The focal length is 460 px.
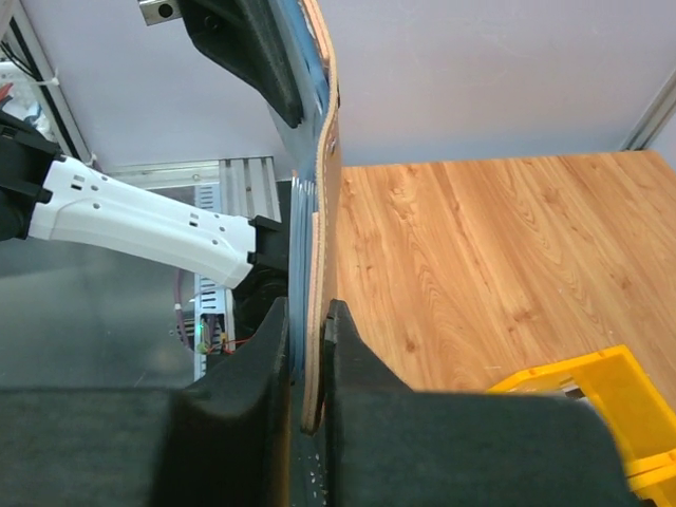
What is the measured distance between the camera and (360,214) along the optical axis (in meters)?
0.715

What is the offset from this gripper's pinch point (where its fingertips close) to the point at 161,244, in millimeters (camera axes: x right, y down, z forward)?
(-159, -27, 276)

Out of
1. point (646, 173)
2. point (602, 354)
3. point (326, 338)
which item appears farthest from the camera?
point (646, 173)

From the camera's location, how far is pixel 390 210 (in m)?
0.726

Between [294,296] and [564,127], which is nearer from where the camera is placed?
[294,296]

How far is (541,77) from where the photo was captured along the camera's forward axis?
746mm

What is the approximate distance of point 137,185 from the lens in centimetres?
71.7

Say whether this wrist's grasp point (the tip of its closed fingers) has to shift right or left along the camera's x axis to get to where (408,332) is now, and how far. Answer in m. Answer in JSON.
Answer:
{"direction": "right", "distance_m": 0.099}

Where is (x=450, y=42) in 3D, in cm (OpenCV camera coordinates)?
(16.7, -31.3, 67.2)

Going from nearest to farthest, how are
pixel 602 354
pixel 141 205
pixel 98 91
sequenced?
pixel 141 205 → pixel 602 354 → pixel 98 91

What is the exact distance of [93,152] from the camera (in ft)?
2.316

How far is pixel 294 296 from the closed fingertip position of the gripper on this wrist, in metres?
0.028

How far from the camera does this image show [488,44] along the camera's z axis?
68.5 centimetres

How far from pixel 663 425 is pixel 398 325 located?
0.979ft

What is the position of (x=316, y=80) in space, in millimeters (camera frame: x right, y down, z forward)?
(-7, -53, 140)

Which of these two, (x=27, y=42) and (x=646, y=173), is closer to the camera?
(x=27, y=42)

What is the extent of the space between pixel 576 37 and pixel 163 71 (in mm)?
624

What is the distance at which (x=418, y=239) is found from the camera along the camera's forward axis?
27.31 inches

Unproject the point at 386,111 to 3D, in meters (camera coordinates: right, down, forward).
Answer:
(0.079, -0.234, 0.746)

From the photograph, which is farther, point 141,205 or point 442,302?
point 442,302

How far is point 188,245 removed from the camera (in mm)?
431

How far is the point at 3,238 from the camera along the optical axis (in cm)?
36.8

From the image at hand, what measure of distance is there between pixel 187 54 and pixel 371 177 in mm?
337

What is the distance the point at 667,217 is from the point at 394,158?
0.468 metres

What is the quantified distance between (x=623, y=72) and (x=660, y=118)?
147 millimetres

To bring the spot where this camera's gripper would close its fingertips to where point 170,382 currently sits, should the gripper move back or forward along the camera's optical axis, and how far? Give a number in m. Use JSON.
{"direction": "forward", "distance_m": 0.379}

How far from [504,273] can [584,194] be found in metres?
0.253
